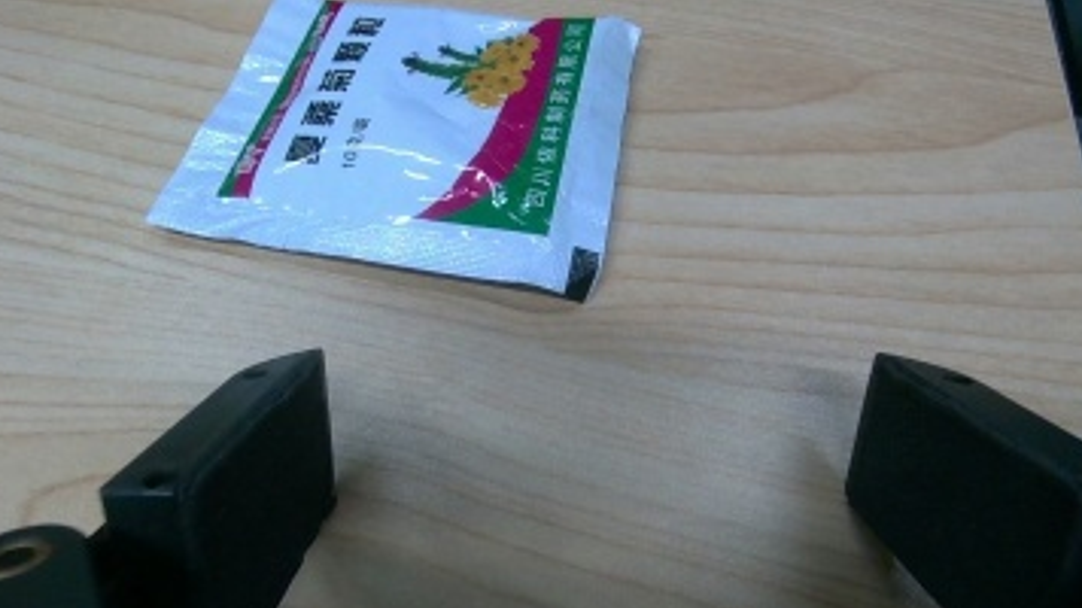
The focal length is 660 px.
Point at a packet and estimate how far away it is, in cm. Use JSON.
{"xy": [405, 141], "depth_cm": 12.7}
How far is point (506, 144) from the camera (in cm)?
12.6
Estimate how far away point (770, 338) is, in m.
0.11
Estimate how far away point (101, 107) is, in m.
0.14
